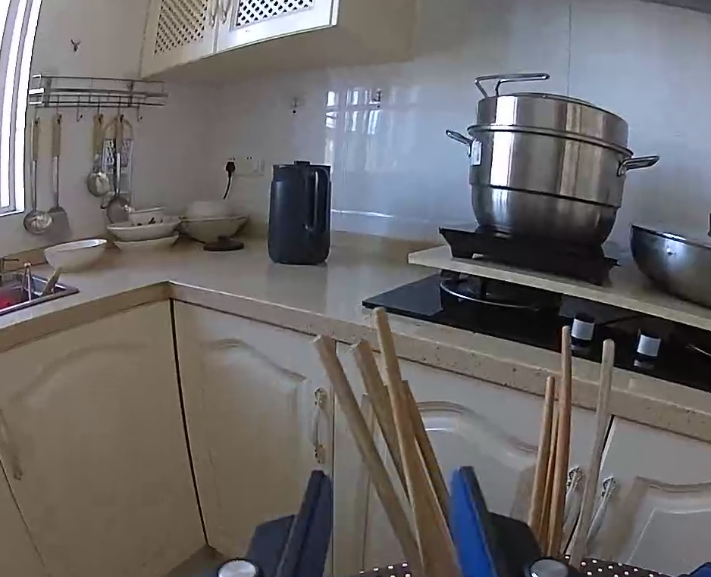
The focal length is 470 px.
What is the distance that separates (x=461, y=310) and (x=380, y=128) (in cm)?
70.9

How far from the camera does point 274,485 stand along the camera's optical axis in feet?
2.808

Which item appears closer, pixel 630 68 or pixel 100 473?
pixel 100 473

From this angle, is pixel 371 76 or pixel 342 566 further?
pixel 371 76

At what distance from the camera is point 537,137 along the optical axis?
0.664 m

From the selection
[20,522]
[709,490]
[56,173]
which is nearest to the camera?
[709,490]

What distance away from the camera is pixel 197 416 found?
947mm

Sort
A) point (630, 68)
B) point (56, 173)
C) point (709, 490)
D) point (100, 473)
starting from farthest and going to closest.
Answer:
1. point (56, 173)
2. point (630, 68)
3. point (100, 473)
4. point (709, 490)

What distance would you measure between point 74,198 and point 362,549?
3.962ft

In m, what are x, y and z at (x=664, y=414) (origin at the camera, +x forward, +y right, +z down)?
(0.443, 0.360, 0.135)

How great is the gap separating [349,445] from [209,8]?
1.169 metres

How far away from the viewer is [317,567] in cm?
8.6

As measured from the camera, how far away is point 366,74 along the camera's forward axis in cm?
122.7

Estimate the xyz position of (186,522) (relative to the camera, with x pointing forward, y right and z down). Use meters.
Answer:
(0.992, -0.429, 0.559)

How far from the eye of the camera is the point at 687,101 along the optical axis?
0.797 meters

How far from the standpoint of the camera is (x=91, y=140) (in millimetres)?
1187

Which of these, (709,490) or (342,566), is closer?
(709,490)

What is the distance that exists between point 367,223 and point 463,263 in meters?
0.637

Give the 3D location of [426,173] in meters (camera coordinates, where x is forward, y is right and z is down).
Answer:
(1.199, 0.181, -0.306)

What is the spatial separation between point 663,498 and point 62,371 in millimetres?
958

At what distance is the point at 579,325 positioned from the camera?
59.0 cm

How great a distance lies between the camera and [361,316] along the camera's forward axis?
687 mm

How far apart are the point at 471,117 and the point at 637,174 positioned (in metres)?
0.429
